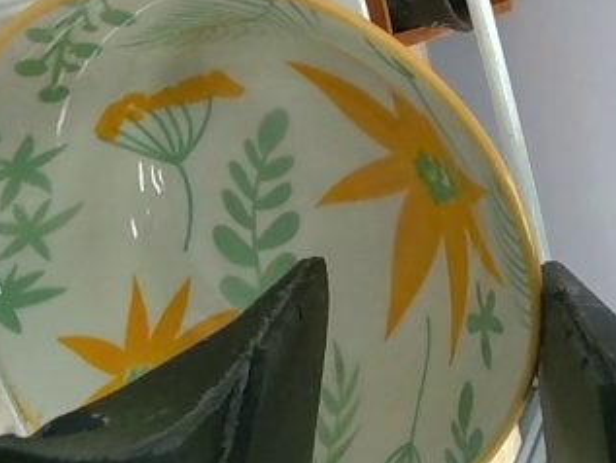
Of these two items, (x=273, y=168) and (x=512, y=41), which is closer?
(x=273, y=168)

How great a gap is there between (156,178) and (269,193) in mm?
27

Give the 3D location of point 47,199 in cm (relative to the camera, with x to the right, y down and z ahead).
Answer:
(-5.6, -0.7, 17.7)

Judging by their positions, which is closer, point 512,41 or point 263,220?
point 263,220

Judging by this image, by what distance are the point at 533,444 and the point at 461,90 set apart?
0.909 ft

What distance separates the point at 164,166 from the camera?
7.27 inches

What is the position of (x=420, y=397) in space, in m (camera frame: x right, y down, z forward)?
(0.026, 0.037, 0.171)

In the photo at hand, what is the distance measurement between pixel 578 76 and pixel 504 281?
385mm

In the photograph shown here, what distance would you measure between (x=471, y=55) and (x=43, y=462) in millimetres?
498

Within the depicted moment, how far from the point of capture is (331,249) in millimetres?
183

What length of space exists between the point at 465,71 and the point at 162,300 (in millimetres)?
376

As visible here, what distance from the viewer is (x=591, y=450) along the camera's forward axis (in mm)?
92

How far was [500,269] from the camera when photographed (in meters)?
0.15

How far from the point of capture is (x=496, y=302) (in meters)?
0.15

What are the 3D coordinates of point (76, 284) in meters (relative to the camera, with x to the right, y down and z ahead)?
(-0.052, 0.012, 0.183)

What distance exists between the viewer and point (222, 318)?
0.20 meters

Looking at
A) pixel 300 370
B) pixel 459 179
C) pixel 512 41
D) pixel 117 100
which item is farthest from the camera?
pixel 512 41

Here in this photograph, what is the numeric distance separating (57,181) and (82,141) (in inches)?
0.42

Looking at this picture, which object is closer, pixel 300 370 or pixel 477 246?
pixel 300 370

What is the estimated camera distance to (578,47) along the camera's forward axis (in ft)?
1.56

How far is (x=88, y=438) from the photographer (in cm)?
7.2

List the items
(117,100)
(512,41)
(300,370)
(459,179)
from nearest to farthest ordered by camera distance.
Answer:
(300,370), (459,179), (117,100), (512,41)

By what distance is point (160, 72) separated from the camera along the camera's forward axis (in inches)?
6.68
